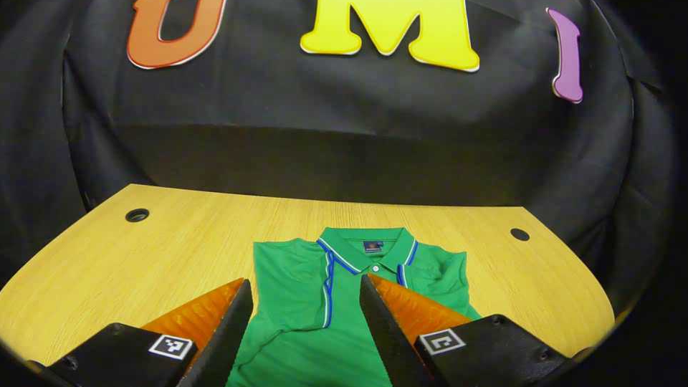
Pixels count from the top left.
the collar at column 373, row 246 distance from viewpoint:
391 mm.
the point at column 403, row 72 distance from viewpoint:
365 mm.
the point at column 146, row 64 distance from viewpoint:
267 mm.
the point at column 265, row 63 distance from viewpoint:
320 mm.
